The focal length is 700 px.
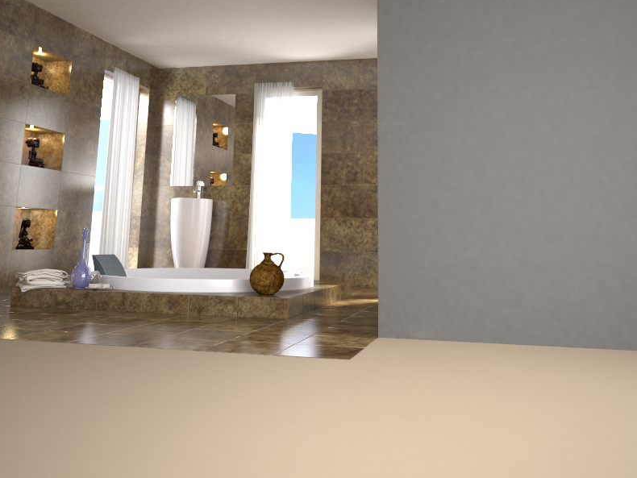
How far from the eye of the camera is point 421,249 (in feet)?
12.2

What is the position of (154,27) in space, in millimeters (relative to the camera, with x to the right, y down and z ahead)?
(-1622, -2047, 6596)

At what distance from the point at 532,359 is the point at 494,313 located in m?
0.47

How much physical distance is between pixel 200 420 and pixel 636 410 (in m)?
1.30

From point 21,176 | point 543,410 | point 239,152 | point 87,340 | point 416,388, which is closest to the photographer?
point 543,410

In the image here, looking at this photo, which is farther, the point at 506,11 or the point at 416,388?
the point at 506,11

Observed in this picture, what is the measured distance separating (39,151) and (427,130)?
14.3ft

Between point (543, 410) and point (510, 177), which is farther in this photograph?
point (510, 177)

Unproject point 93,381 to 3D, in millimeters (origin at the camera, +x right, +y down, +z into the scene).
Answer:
(-770, 472, 2546)

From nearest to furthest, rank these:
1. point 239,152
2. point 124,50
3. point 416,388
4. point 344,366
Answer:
point 416,388, point 344,366, point 124,50, point 239,152

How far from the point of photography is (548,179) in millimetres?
3563

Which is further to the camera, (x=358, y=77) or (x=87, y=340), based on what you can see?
(x=358, y=77)

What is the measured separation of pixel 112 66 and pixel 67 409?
582cm

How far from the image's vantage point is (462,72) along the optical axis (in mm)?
3662

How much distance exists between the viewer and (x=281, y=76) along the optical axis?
26.0 feet

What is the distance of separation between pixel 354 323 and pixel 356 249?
3.37 m

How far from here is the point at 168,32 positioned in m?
6.76

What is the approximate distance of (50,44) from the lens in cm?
621

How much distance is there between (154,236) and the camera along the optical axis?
8284 mm

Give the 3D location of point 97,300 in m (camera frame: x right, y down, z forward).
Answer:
(-1.48, 0.39, 4.86)

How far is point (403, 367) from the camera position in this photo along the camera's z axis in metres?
2.93

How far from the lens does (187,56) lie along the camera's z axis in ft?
25.2

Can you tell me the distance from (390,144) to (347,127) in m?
4.03
